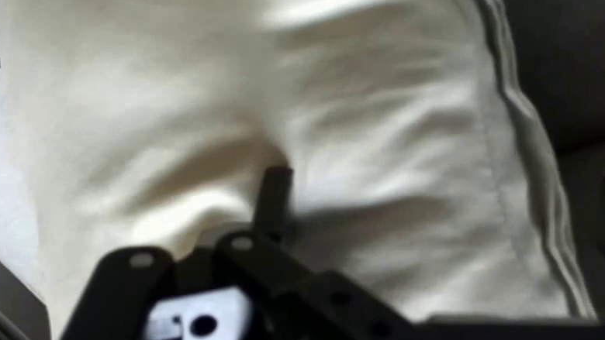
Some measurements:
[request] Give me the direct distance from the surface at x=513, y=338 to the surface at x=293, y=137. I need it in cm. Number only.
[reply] 8.5
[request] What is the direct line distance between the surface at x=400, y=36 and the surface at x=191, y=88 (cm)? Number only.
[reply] 6.3
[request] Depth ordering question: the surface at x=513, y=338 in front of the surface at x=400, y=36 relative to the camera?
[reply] yes
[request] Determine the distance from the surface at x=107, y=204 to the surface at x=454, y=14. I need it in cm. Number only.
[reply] 12.0
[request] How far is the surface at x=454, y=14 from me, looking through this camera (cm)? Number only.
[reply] 17.3
